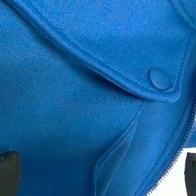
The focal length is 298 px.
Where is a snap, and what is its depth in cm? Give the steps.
Position in the image: (159, 78)
Opposite edges: (149, 69), (168, 89)
Span in the image = √((168 − 149)² + (89 − 69)²) = 28 px
Actual span ≈ 1.7 cm
Depth = focal length × actual span ÷ span in the image = 298 × 1.7 ÷ 28 = 18.1 cm
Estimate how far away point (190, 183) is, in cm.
13.7
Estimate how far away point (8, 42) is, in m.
0.136
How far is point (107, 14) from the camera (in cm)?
15.5
